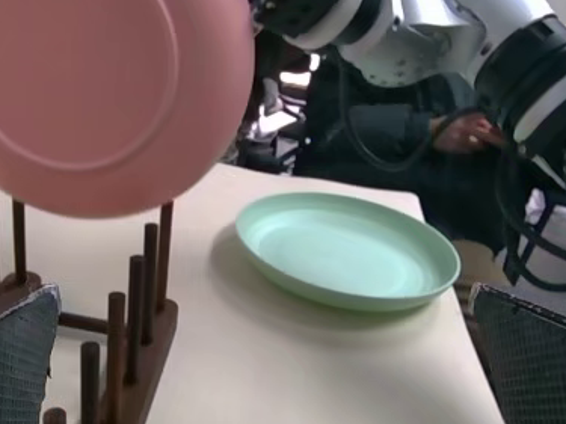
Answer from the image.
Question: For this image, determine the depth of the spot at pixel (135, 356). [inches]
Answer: 12.2 inches.

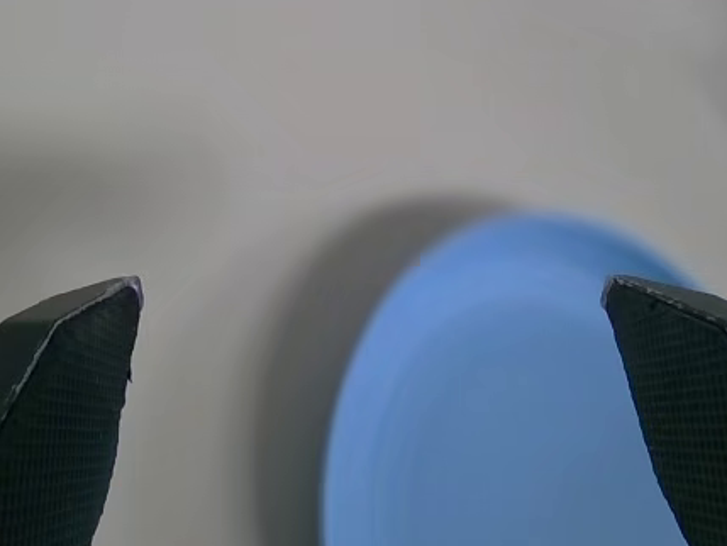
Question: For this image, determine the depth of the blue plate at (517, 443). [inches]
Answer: 8.7 inches.

